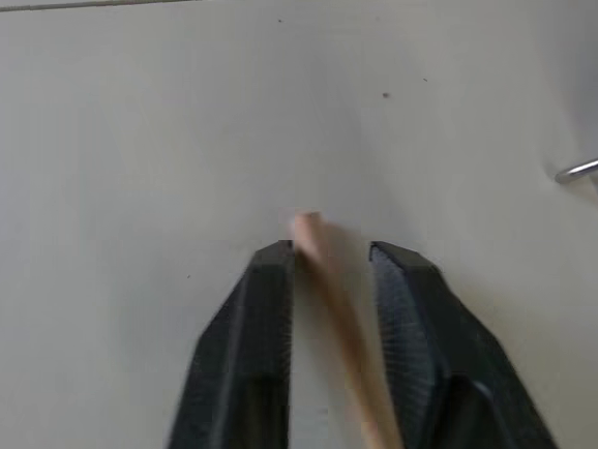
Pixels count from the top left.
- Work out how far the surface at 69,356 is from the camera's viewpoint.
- 4in
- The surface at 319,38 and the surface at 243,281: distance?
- 4in
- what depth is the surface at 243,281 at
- 3in
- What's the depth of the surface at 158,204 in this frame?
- 4in
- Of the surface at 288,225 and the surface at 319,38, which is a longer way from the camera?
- the surface at 319,38
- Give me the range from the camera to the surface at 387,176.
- 5in
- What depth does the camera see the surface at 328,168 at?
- 5in
